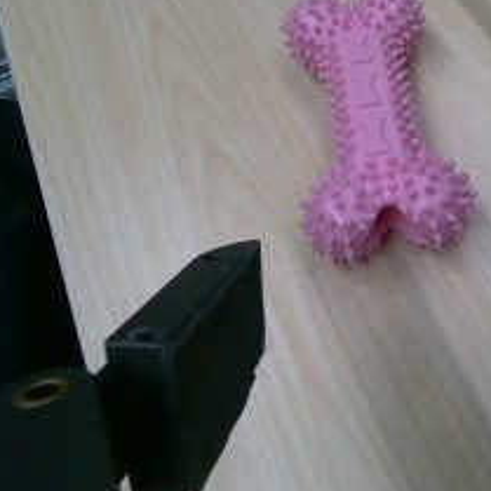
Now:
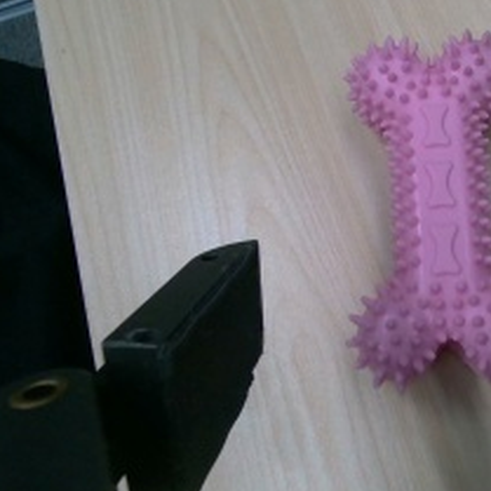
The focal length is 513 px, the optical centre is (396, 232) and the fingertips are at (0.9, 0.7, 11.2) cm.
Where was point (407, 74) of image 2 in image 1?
[331, 13]
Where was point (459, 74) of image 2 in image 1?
[374, 9]
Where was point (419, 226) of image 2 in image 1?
[351, 122]
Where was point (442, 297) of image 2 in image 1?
[377, 170]
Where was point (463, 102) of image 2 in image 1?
[381, 30]
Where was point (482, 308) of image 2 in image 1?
[411, 173]
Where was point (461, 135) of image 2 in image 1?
[381, 52]
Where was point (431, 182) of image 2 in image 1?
[358, 88]
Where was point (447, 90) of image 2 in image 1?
[366, 22]
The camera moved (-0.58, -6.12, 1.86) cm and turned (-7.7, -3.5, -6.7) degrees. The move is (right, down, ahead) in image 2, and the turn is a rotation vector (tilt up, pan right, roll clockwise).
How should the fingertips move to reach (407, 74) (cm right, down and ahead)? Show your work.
Same point in image 1: (331, 13)
Lens distortion: small
Without the rotation = (331, 13) rotated by (7.7, 3.5, 6.7) degrees = (391, -77)
Disparity in y = -77 - 74 = -151 px
Pixels from centre = -77 - 232 = -309 px
Depth = (focal length · move down - pixels from centre · move ahead) / disparity = (513 · (-6.12) - (-309) · 1.86) / (-151) = (-3139.56 - (-574.74)) / (-151) = -2564.82 / (-151) = 17.0 cm
Right of the camera = (x - centre x) · depth / focal length = (407 - 396) · 17.0 / 513 = 0.4 cm
Down from the camera = (y - centre y) · depth / focal length = (74 - 232) · 17.0 / 513 = -5.2 cm
Offset = (right, down, depth) - fingertips = (0.4, -5.2, 17.0) - (0.9, 0.7, 11.2) = (-0.5, -5.9, 5.8) cm
Between the fingers? no
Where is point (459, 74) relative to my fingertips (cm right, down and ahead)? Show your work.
Same point in image 1: (374, 9)
Lens distortion: small
Without the rotation = (374, 9) rotated by (7.7, 3.5, 6.7) degrees = (437, -78)
Disparity in y = -78 - 74 = -152 px
Pixels from centre = -78 - 232 = -310 px
Depth = (focal length · move down - pixels from centre · move ahead) / disparity = (513 · (-6.12) - (-310) · 1.86) / (-152) = (-3139.56 - (-576.6)) / (-152) = -2562.96 / (-152) = 16.9 cm
Right of the camera = (x - centre x) · depth / focal length = (459 - 396) · 16.9 / 513 = 2.1 cm
Down from the camera = (y - centre y) · depth / focal length = (74 - 232) · 16.9 / 513 = -5.2 cm
Offset = (right, down, depth) - fingertips = (2.1, -5.2, 16.9) - (0.9, 0.7, 11.2) = (1.2, -5.9, 5.7) cm
Between the fingers? no
